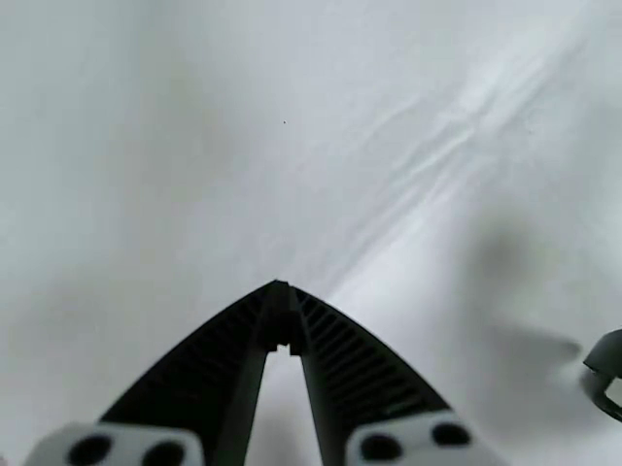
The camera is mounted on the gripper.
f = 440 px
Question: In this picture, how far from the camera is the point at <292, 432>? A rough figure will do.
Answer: 9 in

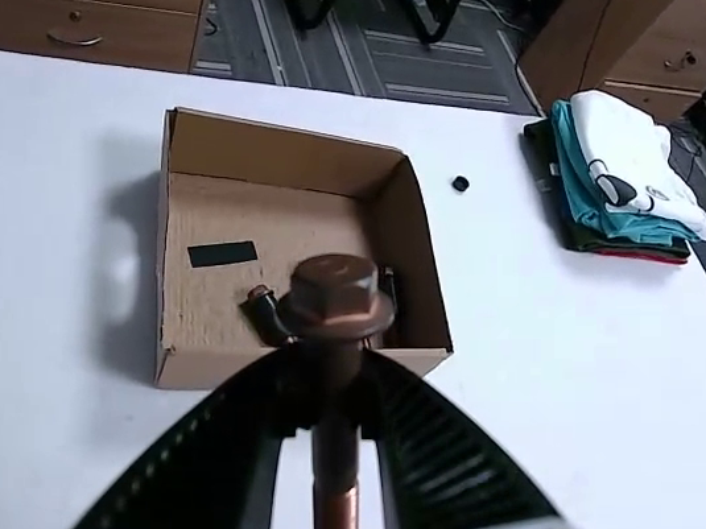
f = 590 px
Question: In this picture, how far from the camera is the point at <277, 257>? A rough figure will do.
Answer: 19 in

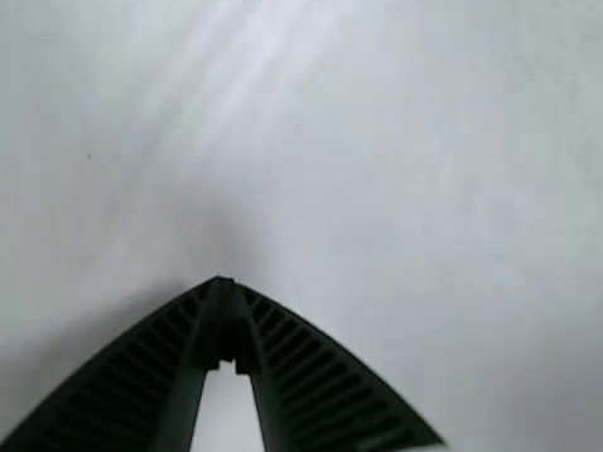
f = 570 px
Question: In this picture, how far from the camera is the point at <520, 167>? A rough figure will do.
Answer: 6 in

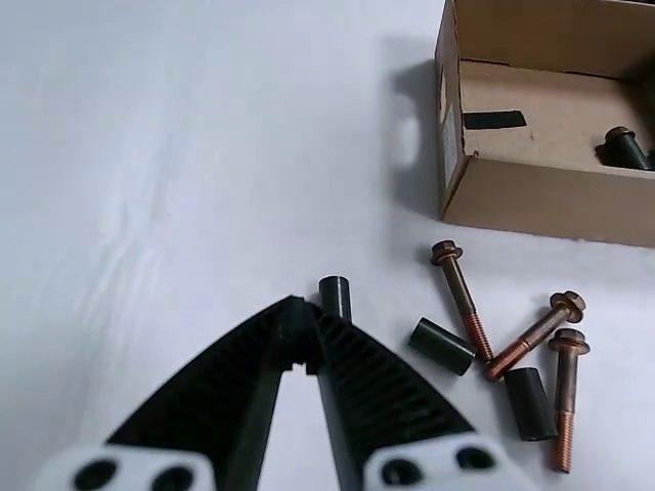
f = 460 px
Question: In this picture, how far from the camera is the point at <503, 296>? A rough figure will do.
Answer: 11 in

